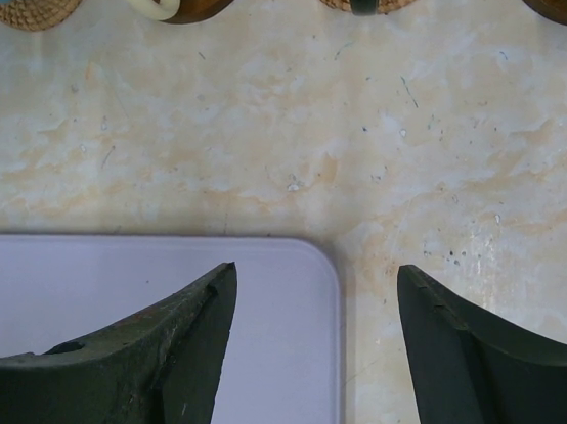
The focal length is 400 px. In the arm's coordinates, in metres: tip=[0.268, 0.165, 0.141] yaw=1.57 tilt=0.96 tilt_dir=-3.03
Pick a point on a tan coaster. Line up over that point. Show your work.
Tan coaster: at (37, 13)
Going straight down, the gripper lands at: (348, 262)
Offset right in the image ≈ -0.236 m
Offset up in the image ≈ 0.188 m
Image right, in the arm's axes = (cos(yaw), sin(yaw)) = (cos(1.57), sin(1.57)) = (0.001, 1.000)
Image up, in the arm's axes = (-sin(yaw), cos(yaw)) = (-1.000, 0.001)
Move = offset right * image right + offset up * image up = -0.236 * (0.001, 1.000) + 0.188 * (-1.000, 0.001) = (-0.188, -0.236) m
Goal = tip + move = (0.268, 0.165) + (-0.188, -0.236) = (0.080, -0.071) m
Length of the move = sqrt((-0.188)^2 + (-0.236)^2) = 0.302 m
Lined up already (within 0.02 m)? 0.302 >= 0.02, so no
